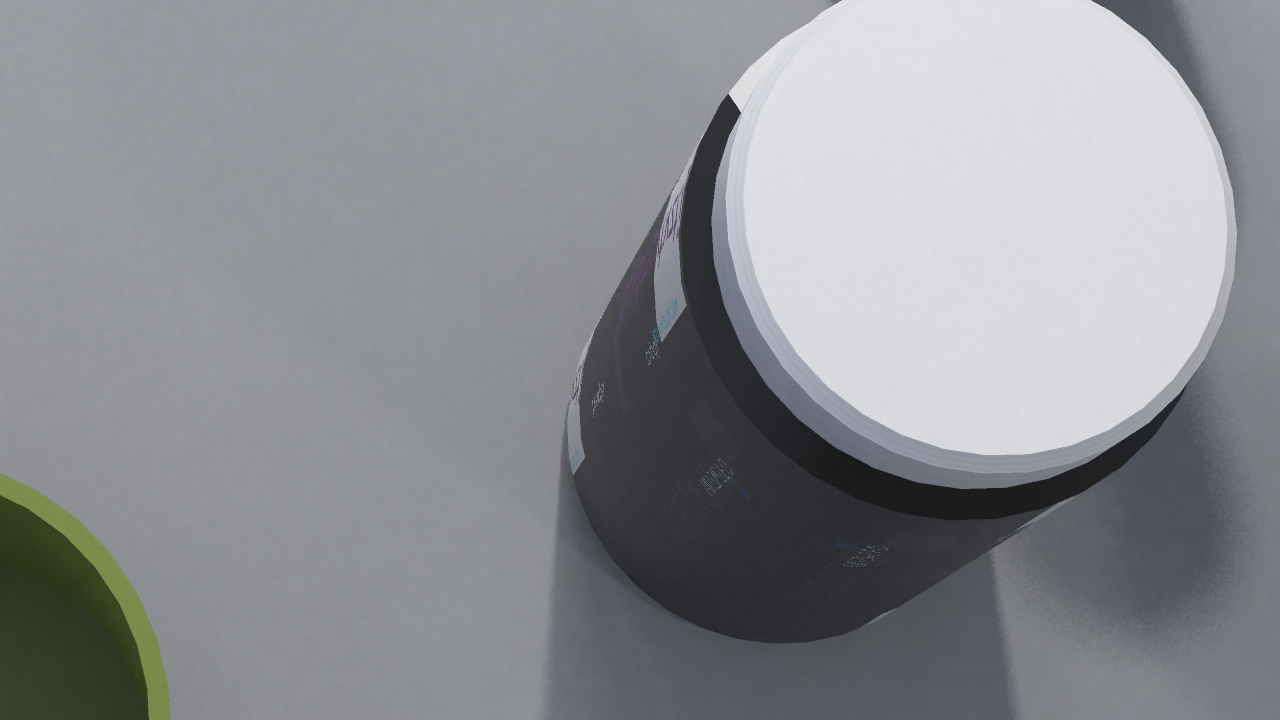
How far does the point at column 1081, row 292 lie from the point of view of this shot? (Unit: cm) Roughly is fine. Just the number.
39

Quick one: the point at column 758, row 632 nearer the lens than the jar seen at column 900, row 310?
no

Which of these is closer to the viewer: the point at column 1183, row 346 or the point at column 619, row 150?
point at column 1183, row 346

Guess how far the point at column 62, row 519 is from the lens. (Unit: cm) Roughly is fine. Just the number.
44

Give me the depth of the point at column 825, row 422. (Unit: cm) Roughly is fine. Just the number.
39

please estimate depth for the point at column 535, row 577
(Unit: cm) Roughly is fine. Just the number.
53

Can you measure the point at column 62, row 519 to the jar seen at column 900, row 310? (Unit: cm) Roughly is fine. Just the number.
13

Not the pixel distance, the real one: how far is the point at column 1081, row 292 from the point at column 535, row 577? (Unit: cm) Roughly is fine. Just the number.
16

